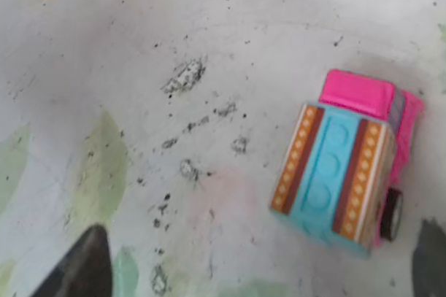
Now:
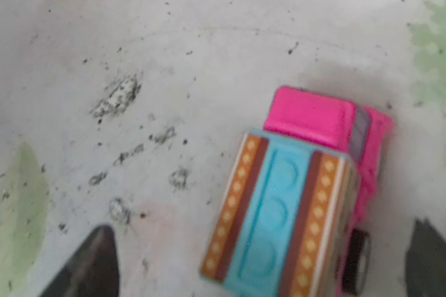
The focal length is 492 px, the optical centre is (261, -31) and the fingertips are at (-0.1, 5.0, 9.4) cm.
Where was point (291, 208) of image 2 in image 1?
[343, 161]
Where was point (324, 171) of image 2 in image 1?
[369, 134]
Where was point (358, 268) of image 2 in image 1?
[392, 219]
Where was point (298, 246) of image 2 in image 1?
[349, 190]
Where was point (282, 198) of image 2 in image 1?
[336, 153]
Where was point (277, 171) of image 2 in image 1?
[331, 133]
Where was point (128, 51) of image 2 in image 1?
[193, 39]
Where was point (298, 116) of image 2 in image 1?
[347, 92]
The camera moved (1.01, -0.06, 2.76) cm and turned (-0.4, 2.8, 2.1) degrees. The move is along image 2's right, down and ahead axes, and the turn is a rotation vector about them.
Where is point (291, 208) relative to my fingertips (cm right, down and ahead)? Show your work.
Match in image 1: (343, 161)
Lens distortion: small
Corrected for the turn = (343, 161) rotated by (0.4, -2.8, -2.1) degrees = (325, 153)
Disparity in y = 153 - 208 = -55 px
Pixels from centre = 153 - (-31) = 184 px
Depth = (focal length · move down - pixels from centre · move ahead) / disparity = (492 · (-0.06) - 184 · 2.76) / (-55) = (-29.52 - 507.84) / (-55) = -537.36 / (-55) = 9.8 cm
Right of the camera ≈ 0.6 cm
Down from the camera ≈ 4.4 cm
From the fingertips = (right, down, depth) - fingertips = (0.6, 4.4, 9.8) - (-0.1, 5.0, 9.4) = (0.7, -0.6, 0.4) cm
Would the fingertips close on that exact spot? maybe
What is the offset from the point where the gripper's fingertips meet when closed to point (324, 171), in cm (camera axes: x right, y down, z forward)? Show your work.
Match in image 1: (369, 134)
Lens distortion: small
Corrected for the turn = (369, 134) rotated by (0.4, -2.8, -2.1) degrees = (350, 125)
Disparity in y = 125 - 171 = -46 px
Pixels from centre = 125 - (-31) = 156 px
Depth = (focal length · move down - pixels from centre · move ahead) / disparity = (492 · (-0.06) - 156 · 2.76) / (-46) = (-29.52 - 430.56) / (-46) = -460.08 / (-46) = 10.0 cm
Right of the camera ≈ 1.3 cm
Down from the camera ≈ 3.8 cm
From the fingertips = (right, down, depth) - fingertips = (1.3, 3.8, 10.0) - (-0.1, 5.0, 9.4) = (1.4, -1.2, 0.6) cm
Would the fingertips close on that exact spot? maybe
